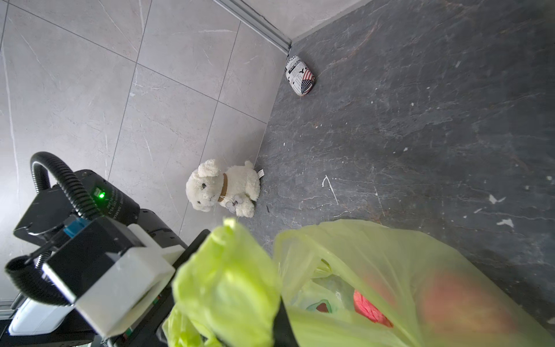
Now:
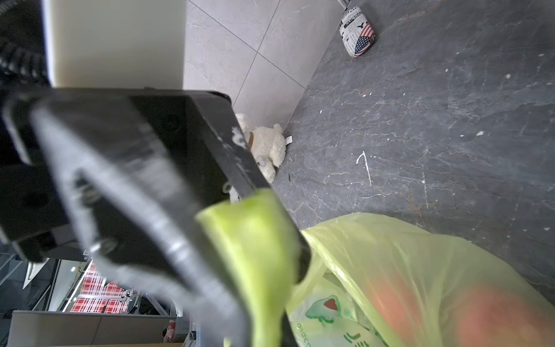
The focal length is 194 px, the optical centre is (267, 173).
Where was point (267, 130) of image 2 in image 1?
[239, 168]
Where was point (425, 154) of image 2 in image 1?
[372, 171]
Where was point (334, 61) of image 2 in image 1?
[286, 99]
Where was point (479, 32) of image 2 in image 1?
[386, 73]
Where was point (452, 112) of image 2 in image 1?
[383, 135]
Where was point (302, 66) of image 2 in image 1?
[261, 106]
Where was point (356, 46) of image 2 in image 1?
[301, 87]
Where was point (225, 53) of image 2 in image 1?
[187, 106]
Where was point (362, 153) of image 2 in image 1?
[325, 177]
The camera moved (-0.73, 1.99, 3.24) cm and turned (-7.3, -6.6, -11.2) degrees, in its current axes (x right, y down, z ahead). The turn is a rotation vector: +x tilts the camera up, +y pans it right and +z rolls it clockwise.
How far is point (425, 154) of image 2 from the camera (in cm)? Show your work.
In image 1: (372, 171)
Lens distortion: small
With the camera's turn undone = (372, 171) rotated by (7.3, 6.6, 11.2) degrees = (404, 170)
Parallax in x = 404 − 425 = -21 px
Pixels from centre = 404 − 267 = 137 px
Depth = (focal length × move right − pixels from centre × move ahead) / parallax = (194 × (-0.73) − 137 × 3.24) / (-21) = (-141.62 − 443.88) / (-21) = -585.5 / (-21) = 27.9 cm
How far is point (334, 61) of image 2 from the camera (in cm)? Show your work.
In image 1: (286, 99)
Lens distortion: small, but non-square pixels can throw off triangulation
Estimated depth ≈ 55.6 cm
